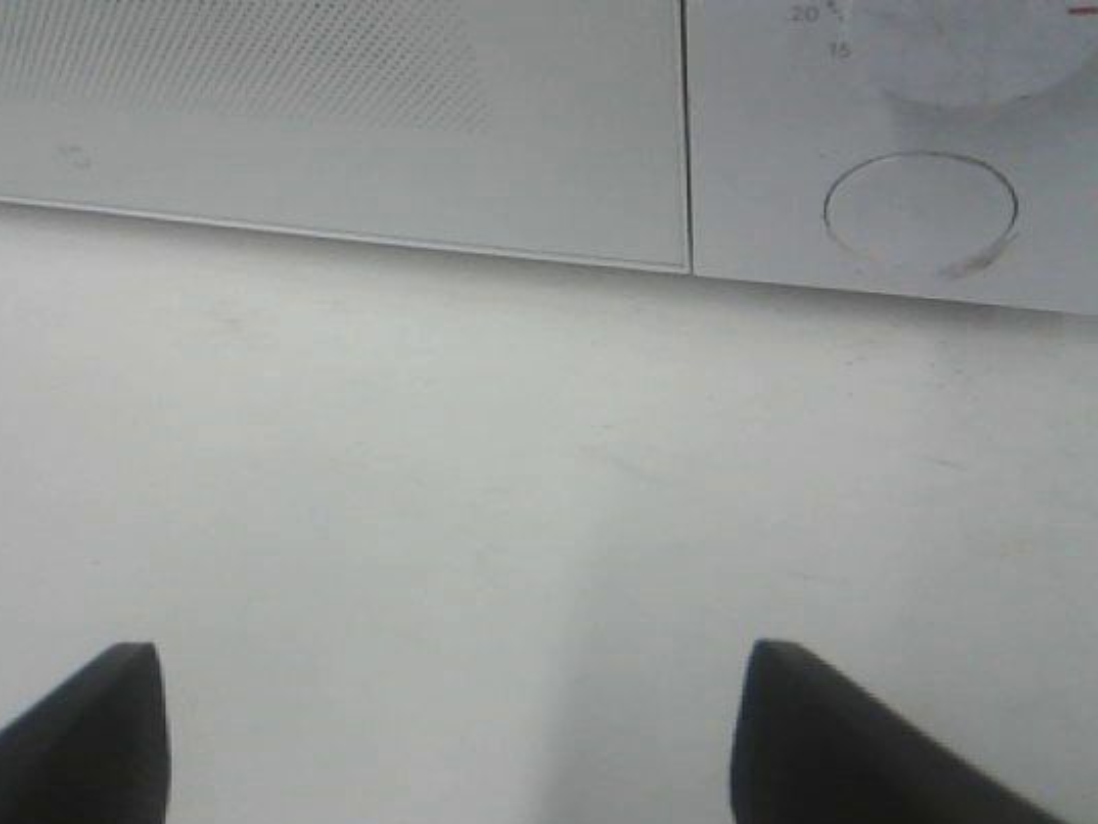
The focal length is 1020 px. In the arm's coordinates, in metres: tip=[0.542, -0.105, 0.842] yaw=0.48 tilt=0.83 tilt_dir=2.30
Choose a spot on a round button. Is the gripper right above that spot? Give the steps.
Round button: at (931, 213)
Where the gripper would land: (565, 804)
Gap right in the picture ≈ 0.087 m
Gap up in the picture ≈ 0.111 m
Picture right, in the arm's axes = (cos(yaw), sin(yaw)) = (cos(0.48), sin(0.48)) = (0.887, 0.462)
Picture up, in the arm's axes = (-sin(yaw), cos(yaw)) = (-0.462, 0.887)
Move = gap right × picture right + gap up × picture up = 0.087 × (0.887, 0.462) + 0.111 × (-0.462, 0.887) = (0.026, 0.139) m
Target = tip + move = (0.542, -0.105) + (0.026, 0.139) = (0.568, 0.034) m
Length of the move = √(0.026² + 0.139²) = 0.141 m
Lined up (within 0.02 m)? 0.141 ≥ 0.02, so no
